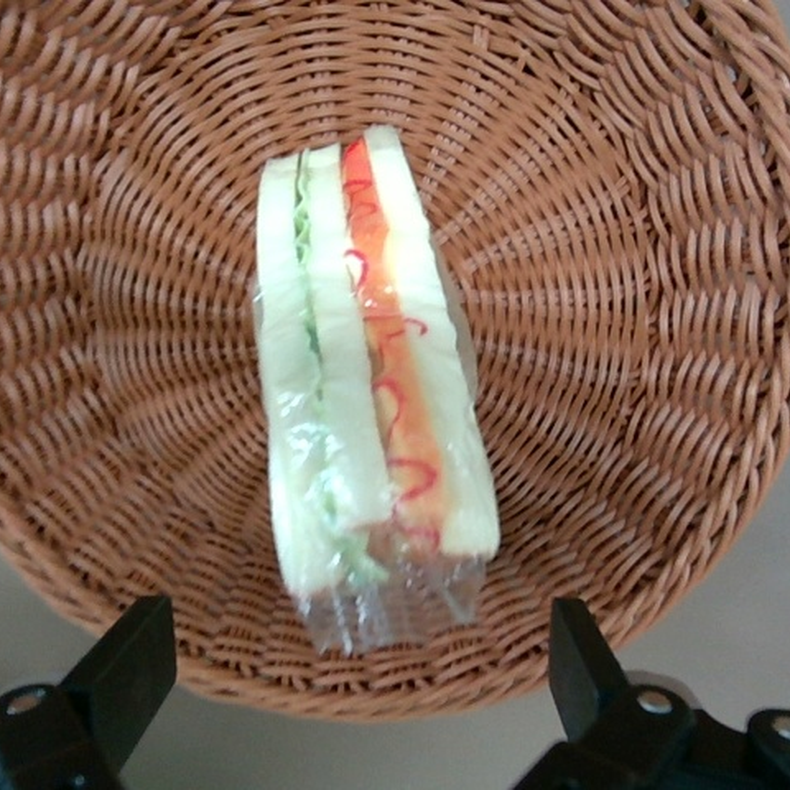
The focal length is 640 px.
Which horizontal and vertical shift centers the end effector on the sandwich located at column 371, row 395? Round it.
0 cm to the right / 6 cm up

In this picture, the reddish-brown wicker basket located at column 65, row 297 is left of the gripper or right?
Left

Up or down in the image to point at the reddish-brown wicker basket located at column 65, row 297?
Up

